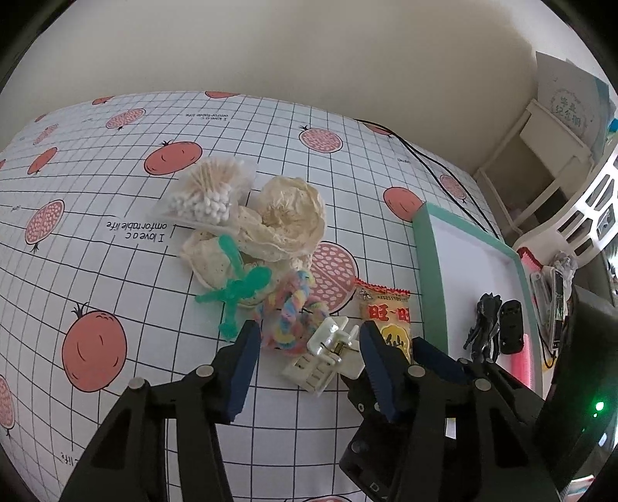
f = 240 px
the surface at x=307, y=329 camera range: 144 mm
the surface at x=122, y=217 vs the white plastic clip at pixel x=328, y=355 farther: The surface at x=122, y=217
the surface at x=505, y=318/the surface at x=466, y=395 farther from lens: The surface at x=505, y=318
